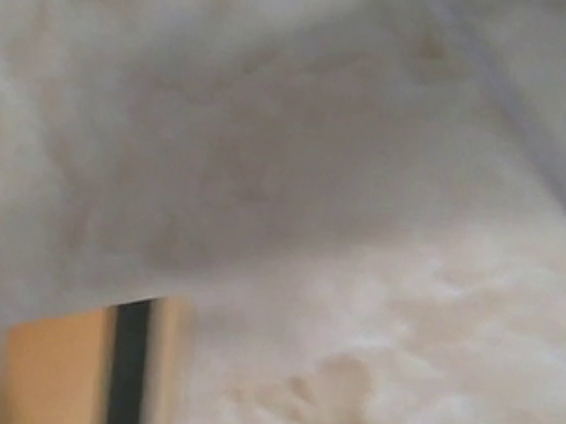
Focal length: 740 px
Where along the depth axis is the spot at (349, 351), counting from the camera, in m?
0.230 metres.

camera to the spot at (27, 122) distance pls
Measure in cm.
41.9 centimetres.

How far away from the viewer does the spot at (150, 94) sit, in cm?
31.5 centimetres.

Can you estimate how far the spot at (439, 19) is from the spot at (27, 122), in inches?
11.2 inches.

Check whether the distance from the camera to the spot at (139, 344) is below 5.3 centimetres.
No.

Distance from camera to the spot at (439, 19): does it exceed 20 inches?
No.

